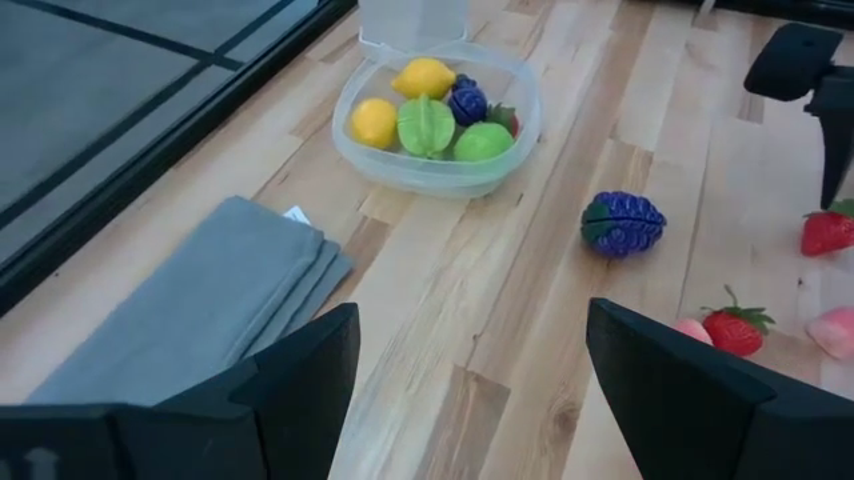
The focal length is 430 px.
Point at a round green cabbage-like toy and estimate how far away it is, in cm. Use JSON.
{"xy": [485, 142], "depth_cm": 34.4}
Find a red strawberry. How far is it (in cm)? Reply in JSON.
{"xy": [734, 324], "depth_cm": 27.0}
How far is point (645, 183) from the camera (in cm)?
37.6
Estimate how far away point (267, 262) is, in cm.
32.5
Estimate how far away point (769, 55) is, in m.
0.302
